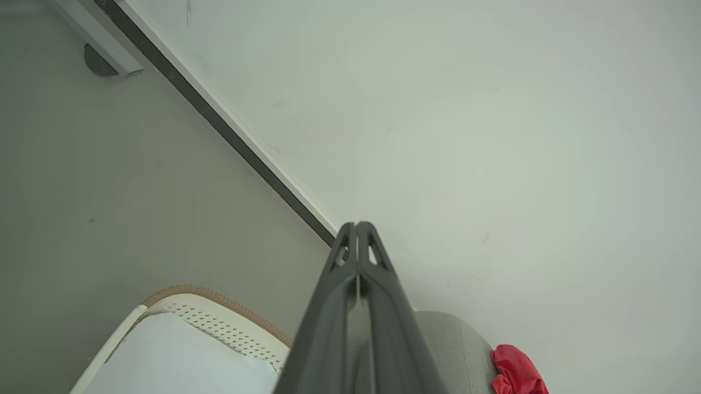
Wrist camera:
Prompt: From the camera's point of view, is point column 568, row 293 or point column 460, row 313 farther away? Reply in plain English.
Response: I'd go with point column 460, row 313.

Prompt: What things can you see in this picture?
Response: I can see a grey gripper, a cream basket with a white lining, a rounded grey object, some red material, a pale wall and a grey floor.

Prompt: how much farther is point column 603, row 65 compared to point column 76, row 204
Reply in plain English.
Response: 0.065 meters more distance.

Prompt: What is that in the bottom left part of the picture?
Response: It looks like a cream basket with small holes, a tan rim and something white inside.

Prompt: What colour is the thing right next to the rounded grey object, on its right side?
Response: Red.

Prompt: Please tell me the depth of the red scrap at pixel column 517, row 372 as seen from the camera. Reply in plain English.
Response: Around 0.513 meters.

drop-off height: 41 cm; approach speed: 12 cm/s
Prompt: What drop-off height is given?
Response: The drop-off height is 41 cm.

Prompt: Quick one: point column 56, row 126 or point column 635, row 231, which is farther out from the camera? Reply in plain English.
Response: I think point column 635, row 231.

